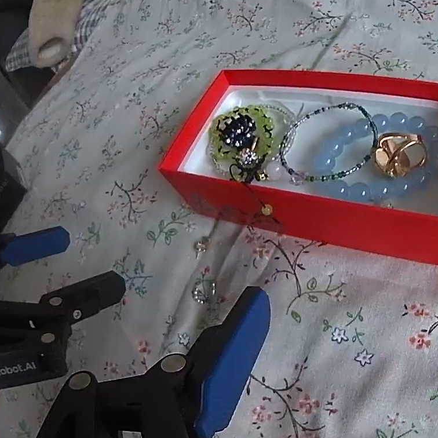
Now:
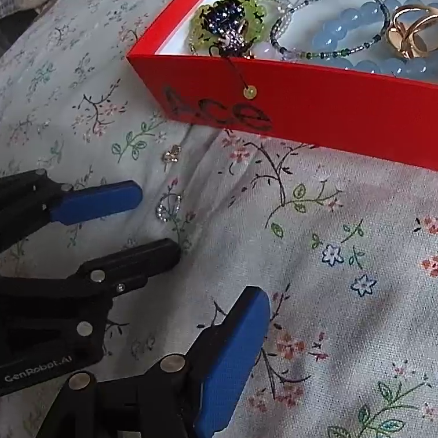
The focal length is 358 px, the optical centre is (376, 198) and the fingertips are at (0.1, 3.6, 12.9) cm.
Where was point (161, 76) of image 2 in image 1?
[188, 186]
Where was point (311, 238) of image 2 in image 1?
[322, 323]
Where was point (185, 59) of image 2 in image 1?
[209, 180]
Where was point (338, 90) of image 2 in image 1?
[338, 214]
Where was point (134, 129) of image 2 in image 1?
[165, 218]
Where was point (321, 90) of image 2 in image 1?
[324, 213]
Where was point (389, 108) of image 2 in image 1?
[378, 226]
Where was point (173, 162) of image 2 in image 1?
[204, 251]
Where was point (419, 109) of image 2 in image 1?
[401, 227]
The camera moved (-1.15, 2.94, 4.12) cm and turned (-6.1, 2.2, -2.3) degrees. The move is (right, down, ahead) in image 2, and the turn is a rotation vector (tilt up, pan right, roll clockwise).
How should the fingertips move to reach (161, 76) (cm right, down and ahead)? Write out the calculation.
In image 1: (188, 186)
Lens distortion: too large to triangulate
Estimated depth ≈ 15.0 cm
Right of the camera ≈ -10.9 cm
Down from the camera ≈ -6.2 cm
Offset = (right, down, depth) − fingertips = (-10.9, -6.2, 15.0) − (0.1, 3.6, 12.9) = (-11.0, -9.8, 2.1) cm
Between the fingers? no
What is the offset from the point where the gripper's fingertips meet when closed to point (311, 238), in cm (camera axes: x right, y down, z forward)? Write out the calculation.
In image 1: (322, 323)
Lens distortion: too large to triangulate
Estimated depth ≈ 15.2 cm
Right of the camera = (x − centre x) × depth ÷ focal length = (311 − 376) × 15.2 ÷ 358 = -2.8 cm
Down from the camera = (y − centre y) × depth ÷ focal length = (238 − 198) × 15.2 ÷ 358 = 1.7 cm
Offset = (right, down, depth) − fingertips = (-2.8, 1.7, 15.2) − (0.1, 3.6, 12.9) = (-2.9, -1.9, 2.3) cm
Between the fingers? no
